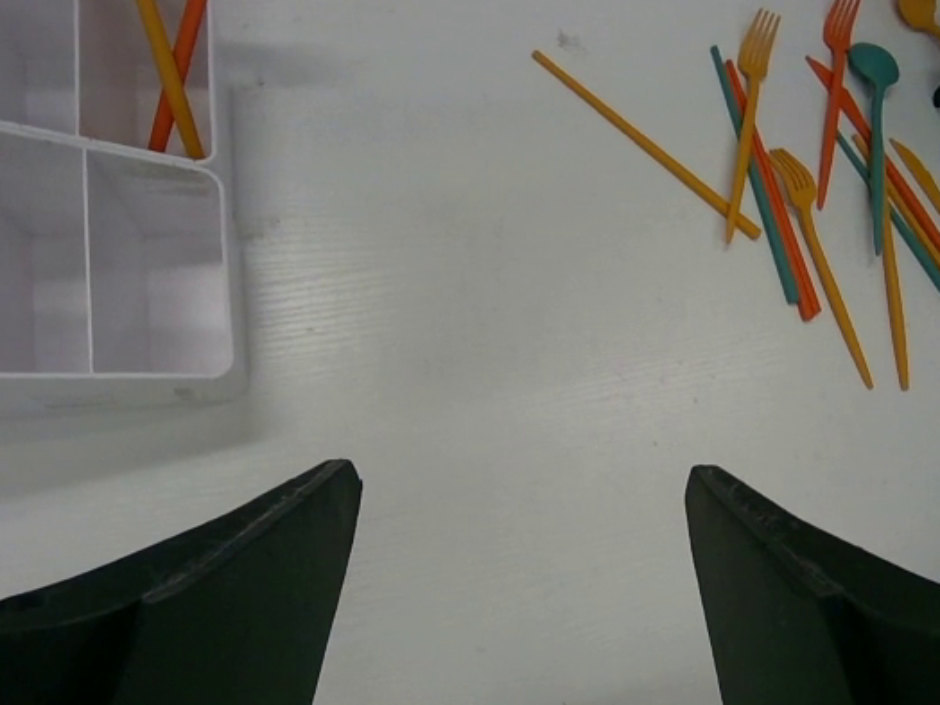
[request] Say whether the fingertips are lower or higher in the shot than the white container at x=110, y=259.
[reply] lower
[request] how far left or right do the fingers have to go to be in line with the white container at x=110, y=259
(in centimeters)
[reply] left: 17.8 centimeters
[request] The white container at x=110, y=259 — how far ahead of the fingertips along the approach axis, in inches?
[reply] 5.8 inches
